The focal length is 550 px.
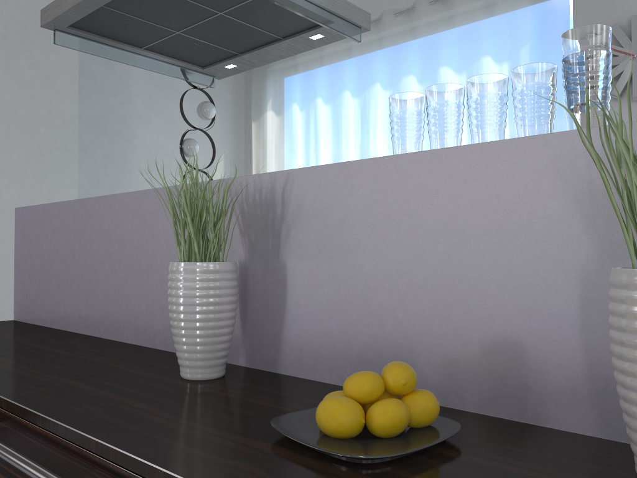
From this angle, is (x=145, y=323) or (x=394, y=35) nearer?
(x=145, y=323)

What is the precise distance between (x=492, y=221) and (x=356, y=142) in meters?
3.93

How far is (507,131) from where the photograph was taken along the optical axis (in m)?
3.88

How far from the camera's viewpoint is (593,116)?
825 mm

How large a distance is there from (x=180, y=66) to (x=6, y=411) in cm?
205

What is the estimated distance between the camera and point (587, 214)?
804 mm

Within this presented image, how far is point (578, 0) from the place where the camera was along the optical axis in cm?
354

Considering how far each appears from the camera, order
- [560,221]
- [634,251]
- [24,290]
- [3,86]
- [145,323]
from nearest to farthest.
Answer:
[634,251], [560,221], [145,323], [24,290], [3,86]

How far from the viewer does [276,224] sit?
123 centimetres

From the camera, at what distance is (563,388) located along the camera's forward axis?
82cm

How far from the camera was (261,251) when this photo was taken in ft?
4.12

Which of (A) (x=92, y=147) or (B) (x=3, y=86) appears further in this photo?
(A) (x=92, y=147)

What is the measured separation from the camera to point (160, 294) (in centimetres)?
152

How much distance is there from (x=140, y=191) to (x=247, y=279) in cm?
52

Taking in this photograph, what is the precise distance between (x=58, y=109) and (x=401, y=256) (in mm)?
3225

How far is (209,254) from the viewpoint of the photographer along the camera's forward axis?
3.74ft

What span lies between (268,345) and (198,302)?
0.21 meters

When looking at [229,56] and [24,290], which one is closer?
[24,290]

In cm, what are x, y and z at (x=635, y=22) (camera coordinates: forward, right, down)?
(327, 188, -128)

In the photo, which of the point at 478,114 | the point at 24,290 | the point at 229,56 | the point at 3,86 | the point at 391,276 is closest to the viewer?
the point at 478,114

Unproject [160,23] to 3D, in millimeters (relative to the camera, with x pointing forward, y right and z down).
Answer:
(2216, -636, -866)

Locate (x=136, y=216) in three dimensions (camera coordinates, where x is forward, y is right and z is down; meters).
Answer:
(1.61, -0.53, -0.07)

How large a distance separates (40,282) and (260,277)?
1.19 metres
